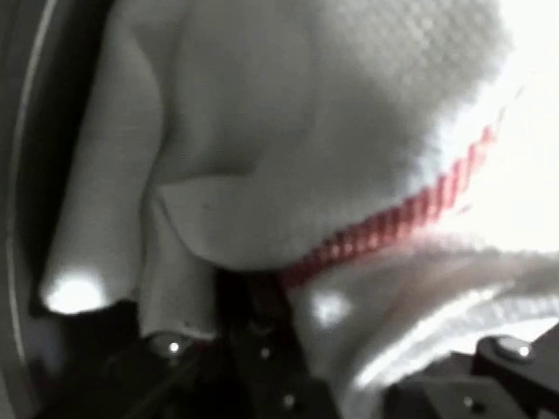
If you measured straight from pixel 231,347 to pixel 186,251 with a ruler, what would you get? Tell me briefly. I get 2.9 centimeters.
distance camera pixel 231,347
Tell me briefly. It's roughly 12.5 centimeters from the lens.
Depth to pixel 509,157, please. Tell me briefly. About 12.3 centimeters from the camera.
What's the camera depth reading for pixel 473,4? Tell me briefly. Depth: 11.0 centimeters.
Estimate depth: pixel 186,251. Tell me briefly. Around 14.6 centimeters.
